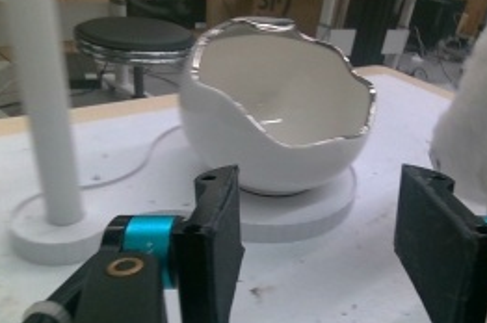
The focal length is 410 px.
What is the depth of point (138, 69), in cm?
119.6
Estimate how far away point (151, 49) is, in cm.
106.2
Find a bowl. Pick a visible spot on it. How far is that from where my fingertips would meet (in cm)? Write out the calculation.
Where the fingertips would meet: pixel (319, 221), depth ~ 11.4 cm
Bowl: pixel (277, 99), depth ~ 33.9 cm
Forward = object depth - fingertip depth = 33.9 - 11.4 = 22.5 cm
Right of the fingertips ~ -1.5 cm
Down from the fingertips ~ -8.8 cm
Straight-line distance = sqrt(forward**2 + right**2 + down**2) = sqrt(22.5**2 + (-1.5)**2 + (-8.8)**2) = 24.2 cm
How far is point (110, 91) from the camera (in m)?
2.058
